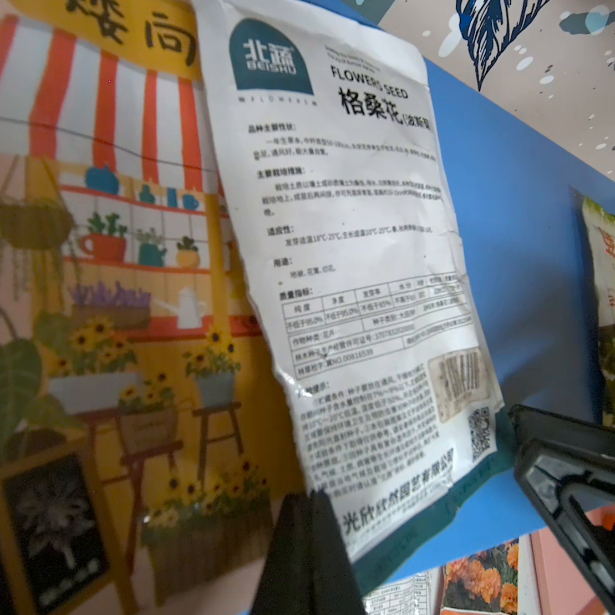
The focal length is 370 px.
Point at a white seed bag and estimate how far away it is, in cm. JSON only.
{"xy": [322, 118], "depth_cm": 12.1}
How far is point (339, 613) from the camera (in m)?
0.061
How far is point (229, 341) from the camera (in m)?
0.100
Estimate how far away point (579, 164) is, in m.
0.250
